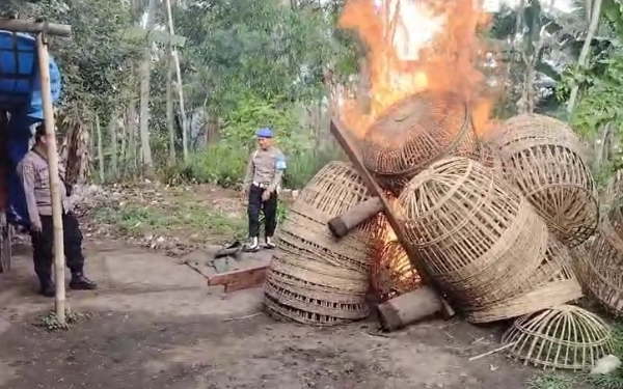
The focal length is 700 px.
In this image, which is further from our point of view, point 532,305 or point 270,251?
point 270,251

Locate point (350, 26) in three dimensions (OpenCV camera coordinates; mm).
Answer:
(461, -1990, 8242)

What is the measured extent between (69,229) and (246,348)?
8.44 ft

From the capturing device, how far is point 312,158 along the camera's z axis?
1576 centimetres

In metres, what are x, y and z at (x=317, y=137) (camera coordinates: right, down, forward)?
(0.14, -1.42, 17.38)

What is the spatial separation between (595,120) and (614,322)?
69.8 inches

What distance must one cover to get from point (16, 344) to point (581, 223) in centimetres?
498

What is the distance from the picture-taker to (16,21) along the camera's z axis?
596 centimetres

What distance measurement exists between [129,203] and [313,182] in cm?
713

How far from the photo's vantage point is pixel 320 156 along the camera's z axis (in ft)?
52.0

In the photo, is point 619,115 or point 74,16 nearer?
point 619,115

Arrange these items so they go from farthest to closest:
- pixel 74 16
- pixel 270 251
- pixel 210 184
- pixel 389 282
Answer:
pixel 210 184 > pixel 74 16 > pixel 270 251 > pixel 389 282

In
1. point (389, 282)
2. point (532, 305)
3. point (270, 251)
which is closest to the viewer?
point (532, 305)

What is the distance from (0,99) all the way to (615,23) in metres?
6.34

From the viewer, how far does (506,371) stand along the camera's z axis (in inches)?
206

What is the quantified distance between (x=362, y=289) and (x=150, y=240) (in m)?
4.89

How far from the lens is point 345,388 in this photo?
493cm

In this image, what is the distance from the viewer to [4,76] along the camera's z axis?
7086 millimetres

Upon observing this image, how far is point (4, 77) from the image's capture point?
7.11 m

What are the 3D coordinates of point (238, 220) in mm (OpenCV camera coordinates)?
(-1243, 441, 11828)

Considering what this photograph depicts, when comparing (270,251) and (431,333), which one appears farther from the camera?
(270,251)

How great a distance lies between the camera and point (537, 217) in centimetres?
588

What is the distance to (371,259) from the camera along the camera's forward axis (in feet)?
21.2
